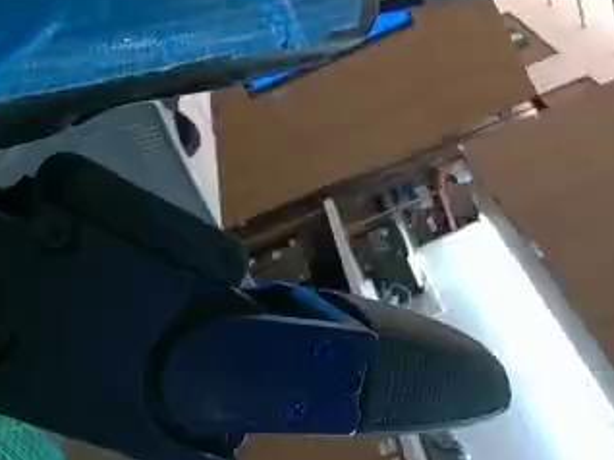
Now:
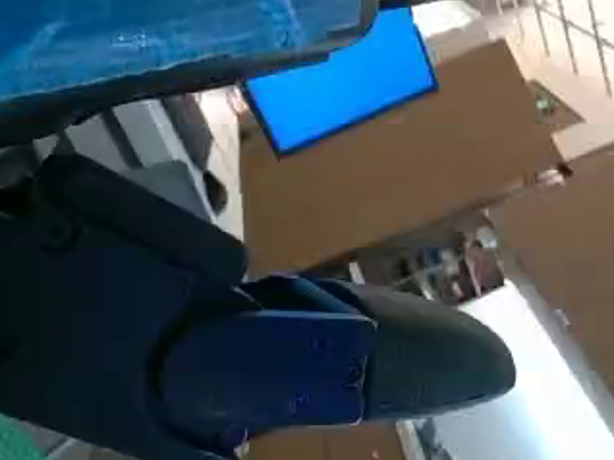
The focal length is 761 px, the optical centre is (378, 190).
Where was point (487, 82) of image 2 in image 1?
[462, 19]
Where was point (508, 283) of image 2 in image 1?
[483, 216]
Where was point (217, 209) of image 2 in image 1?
[190, 153]
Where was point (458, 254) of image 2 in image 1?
[432, 189]
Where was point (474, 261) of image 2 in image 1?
[448, 196]
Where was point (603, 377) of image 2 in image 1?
[576, 309]
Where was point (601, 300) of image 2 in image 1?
[575, 233]
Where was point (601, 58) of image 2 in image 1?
out of view
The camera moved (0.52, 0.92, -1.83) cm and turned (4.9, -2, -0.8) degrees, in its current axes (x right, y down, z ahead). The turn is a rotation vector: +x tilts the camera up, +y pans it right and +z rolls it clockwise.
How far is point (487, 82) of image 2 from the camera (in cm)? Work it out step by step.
In image 1: (462, 19)
Lens distortion: small
Without the rotation = (462, 19) rotated by (-4.9, 2, 0.8) degrees = (489, 87)
Disparity in y = 87 - 82 = 5 px, too small to triangulate
Depth by eye ~ 484.1 cm
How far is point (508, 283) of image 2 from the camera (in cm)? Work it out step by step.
In image 1: (483, 216)
Lens distortion: small
Without the rotation = (483, 216) rotated by (-4.9, 2, 0.8) degrees = (510, 284)
Disparity in x = 510 - 508 = 2 px, too small to triangulate
Depth by eye ~ 370.4 cm
